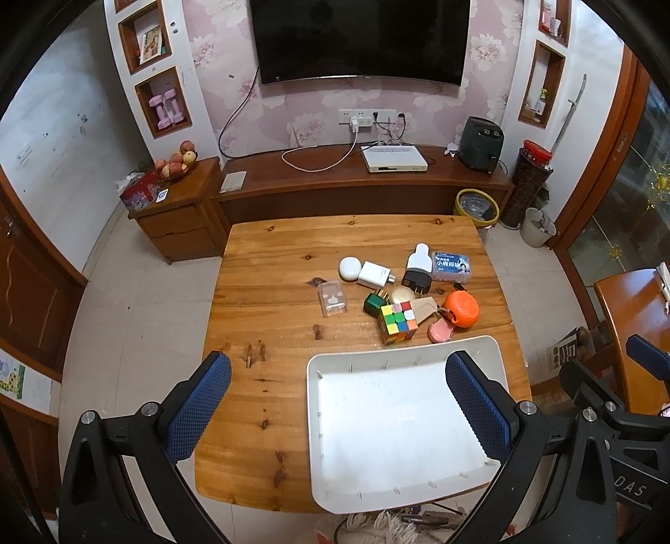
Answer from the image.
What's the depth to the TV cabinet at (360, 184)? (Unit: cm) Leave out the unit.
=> 120.3
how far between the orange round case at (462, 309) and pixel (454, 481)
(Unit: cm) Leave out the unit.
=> 30.9
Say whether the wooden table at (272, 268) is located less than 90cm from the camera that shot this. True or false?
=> true
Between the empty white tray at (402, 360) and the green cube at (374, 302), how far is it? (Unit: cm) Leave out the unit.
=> 11.6
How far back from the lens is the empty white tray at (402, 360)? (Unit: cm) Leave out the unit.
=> 40.8
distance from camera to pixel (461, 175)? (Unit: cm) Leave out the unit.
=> 121.8
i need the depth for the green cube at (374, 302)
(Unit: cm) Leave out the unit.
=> 46.1
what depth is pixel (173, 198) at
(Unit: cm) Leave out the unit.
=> 103.8
